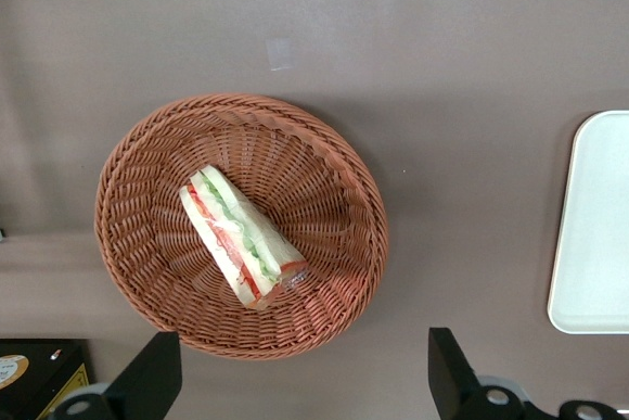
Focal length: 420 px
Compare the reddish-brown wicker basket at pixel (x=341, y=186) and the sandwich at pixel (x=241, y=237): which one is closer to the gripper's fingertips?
The sandwich

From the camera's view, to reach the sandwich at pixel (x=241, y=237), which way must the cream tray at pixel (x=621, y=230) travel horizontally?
Left

